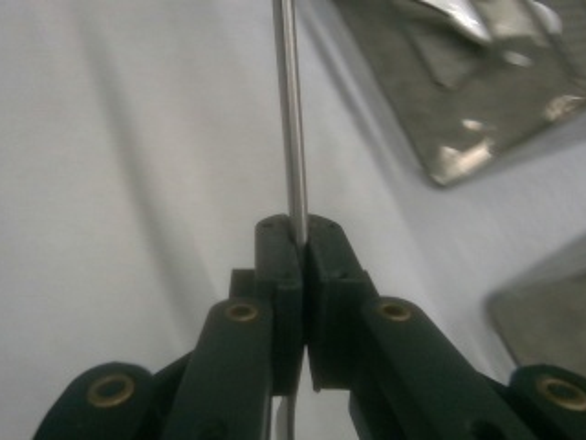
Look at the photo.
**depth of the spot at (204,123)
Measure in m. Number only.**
0.165

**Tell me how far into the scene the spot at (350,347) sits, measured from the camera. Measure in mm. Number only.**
78

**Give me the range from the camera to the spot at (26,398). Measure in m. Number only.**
0.109

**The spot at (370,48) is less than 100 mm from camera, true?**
Nope

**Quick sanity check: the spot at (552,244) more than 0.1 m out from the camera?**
Yep

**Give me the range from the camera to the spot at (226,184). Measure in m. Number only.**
0.159

